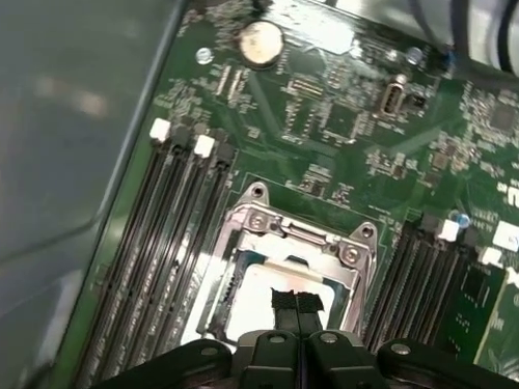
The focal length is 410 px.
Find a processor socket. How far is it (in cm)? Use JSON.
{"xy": [269, 250], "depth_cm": 19.1}
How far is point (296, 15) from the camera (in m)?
0.199
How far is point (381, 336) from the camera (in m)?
0.197
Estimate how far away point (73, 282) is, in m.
0.191
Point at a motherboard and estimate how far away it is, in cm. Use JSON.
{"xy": [316, 157], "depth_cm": 19.9}
